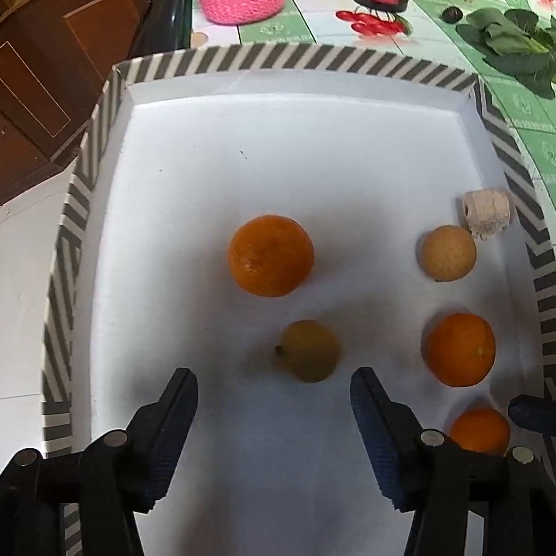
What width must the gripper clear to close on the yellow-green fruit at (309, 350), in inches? Approximately 1.0in.
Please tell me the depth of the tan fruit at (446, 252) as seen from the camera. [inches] Looks like 5.0in.
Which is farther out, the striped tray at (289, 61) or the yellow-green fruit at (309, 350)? I think the striped tray.
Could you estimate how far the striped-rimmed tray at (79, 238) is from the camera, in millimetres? Roughly 126mm.
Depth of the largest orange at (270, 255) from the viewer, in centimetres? It's roughly 11.8cm from the lens.
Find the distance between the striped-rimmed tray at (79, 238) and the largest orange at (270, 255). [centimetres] Best guess: 8.6cm.
